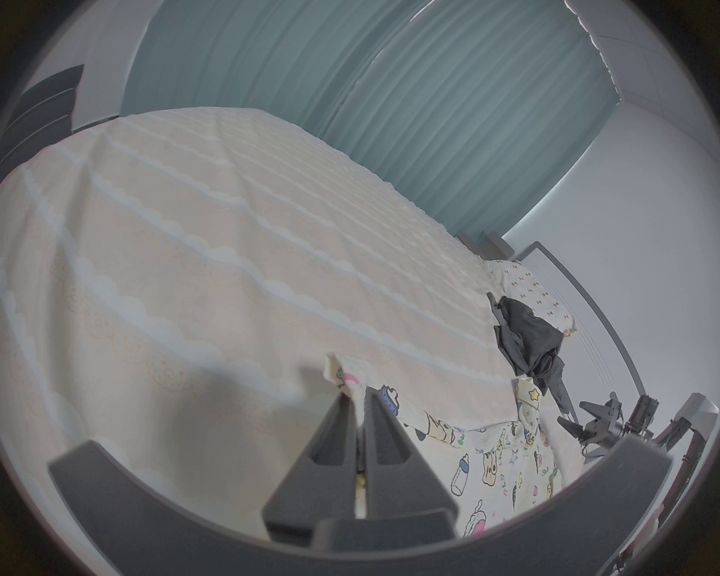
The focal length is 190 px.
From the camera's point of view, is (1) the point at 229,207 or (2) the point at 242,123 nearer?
(1) the point at 229,207

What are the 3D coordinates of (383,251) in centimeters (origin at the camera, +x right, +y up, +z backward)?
(4.2, 6.3, -32.7)

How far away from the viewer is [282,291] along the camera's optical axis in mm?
154

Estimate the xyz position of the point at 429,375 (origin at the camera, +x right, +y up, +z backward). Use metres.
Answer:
(0.077, -0.095, -0.193)

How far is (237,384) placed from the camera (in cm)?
9.1

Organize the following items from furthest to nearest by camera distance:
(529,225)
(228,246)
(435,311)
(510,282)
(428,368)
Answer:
(529,225) → (510,282) → (435,311) → (428,368) → (228,246)

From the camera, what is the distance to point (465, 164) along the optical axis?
1095 millimetres

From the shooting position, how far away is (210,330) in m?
0.101

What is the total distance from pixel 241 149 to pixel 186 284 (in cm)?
32.9

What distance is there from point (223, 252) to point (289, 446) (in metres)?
0.149

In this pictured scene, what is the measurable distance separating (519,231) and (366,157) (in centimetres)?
145.0

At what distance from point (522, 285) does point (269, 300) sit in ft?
4.606

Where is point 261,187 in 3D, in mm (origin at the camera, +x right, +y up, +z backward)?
(-137, 140, -236)

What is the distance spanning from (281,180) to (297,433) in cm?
33.7

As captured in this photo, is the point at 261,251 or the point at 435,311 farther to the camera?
the point at 435,311

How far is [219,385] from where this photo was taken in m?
0.085

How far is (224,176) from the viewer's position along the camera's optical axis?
202 mm

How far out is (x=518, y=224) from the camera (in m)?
1.435

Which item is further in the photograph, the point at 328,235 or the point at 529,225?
the point at 529,225

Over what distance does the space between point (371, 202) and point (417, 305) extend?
13.18 inches

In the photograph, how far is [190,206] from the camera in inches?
5.67

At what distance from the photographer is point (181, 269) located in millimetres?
109

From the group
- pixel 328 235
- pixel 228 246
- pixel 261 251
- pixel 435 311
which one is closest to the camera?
pixel 228 246
